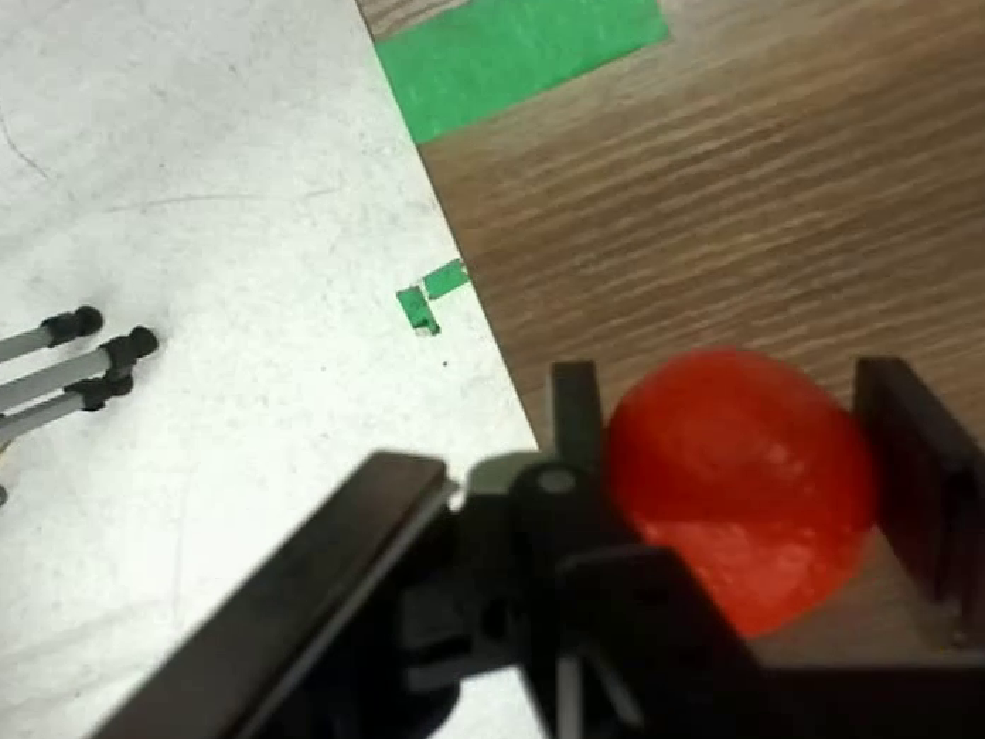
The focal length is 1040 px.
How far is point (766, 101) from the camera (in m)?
0.210
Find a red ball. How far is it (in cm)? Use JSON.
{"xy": [739, 501], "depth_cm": 14.4}
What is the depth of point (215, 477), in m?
0.947
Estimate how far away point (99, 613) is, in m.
0.993
